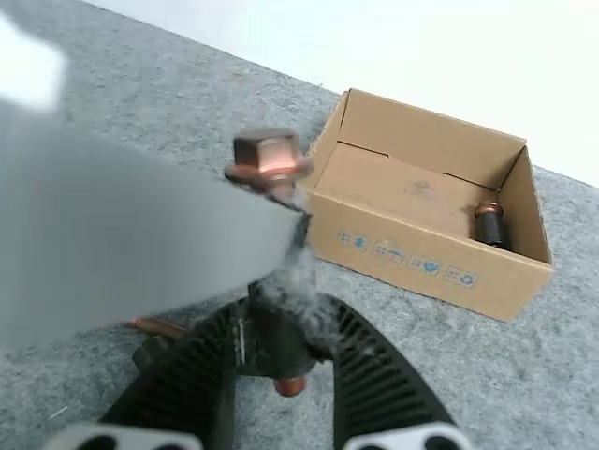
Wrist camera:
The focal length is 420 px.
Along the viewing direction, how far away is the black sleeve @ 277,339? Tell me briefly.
About 4.2 in.
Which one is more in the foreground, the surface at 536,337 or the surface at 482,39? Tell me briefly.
the surface at 536,337
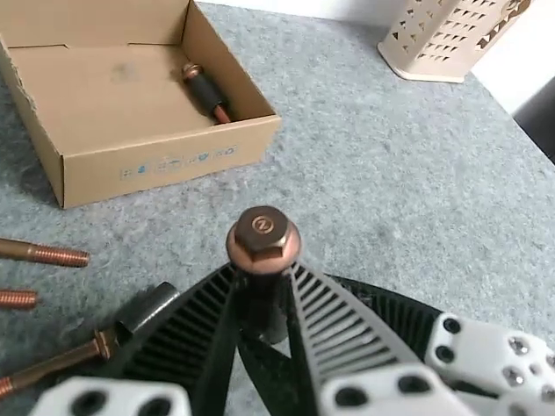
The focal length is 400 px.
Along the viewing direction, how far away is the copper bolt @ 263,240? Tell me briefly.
About 4.3 in.
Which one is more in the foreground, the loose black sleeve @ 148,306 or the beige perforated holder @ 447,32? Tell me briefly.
the loose black sleeve
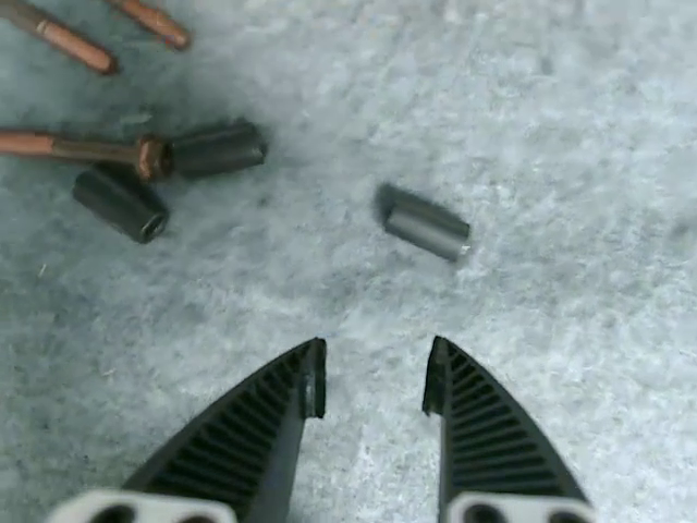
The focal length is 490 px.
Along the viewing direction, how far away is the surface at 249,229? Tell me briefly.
About 8.4 in.
